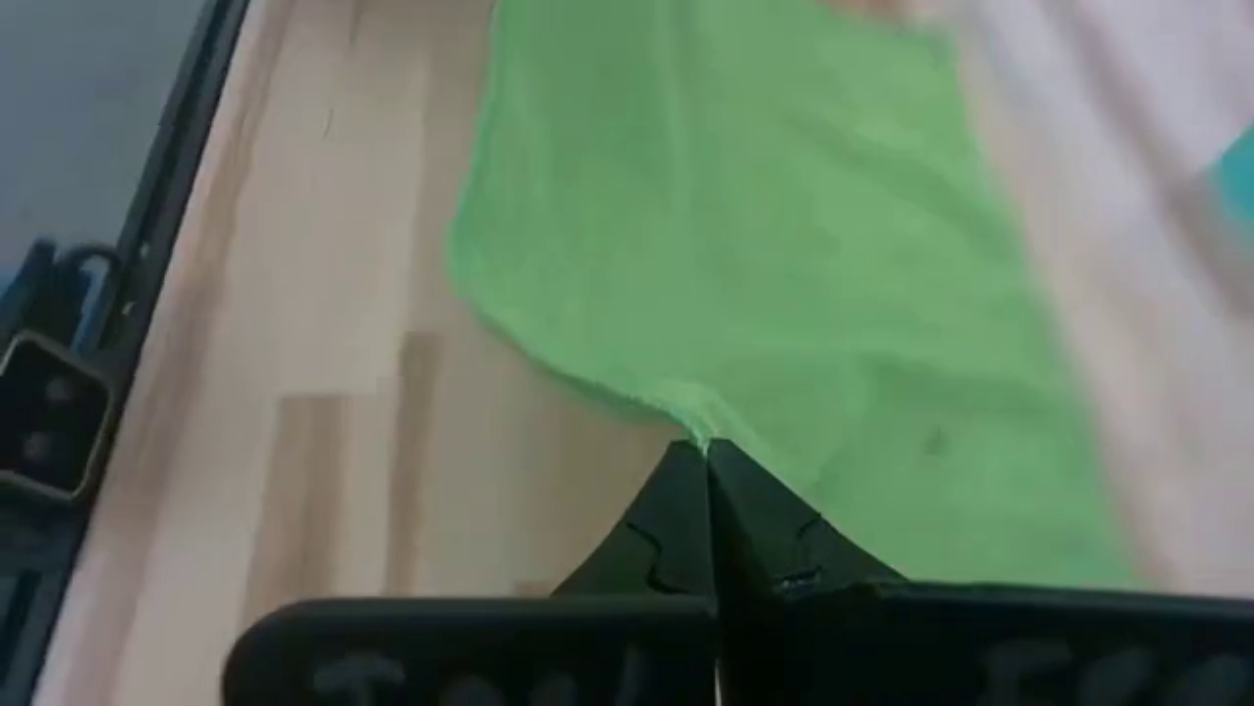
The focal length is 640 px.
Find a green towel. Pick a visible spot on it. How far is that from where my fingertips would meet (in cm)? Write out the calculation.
Where the fingertips would meet: pixel (691, 464), depth ≈ 10.9 cm
Green towel: pixel (733, 248), depth ≈ 30.4 cm
Ahead = object depth − fingertip depth = 30.4 − 10.9 = 19.5 cm
Right of the fingertips ≈ 3.9 cm
Down from the fingertips ≈ -7.0 cm
Straight-line distance = √(ahead² + right² + down²) = √(19.5² + 3.9² + (-7.0)²) = 21.1 cm
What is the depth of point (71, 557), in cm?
20.8
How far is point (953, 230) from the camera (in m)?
0.327
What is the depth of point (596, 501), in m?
0.239
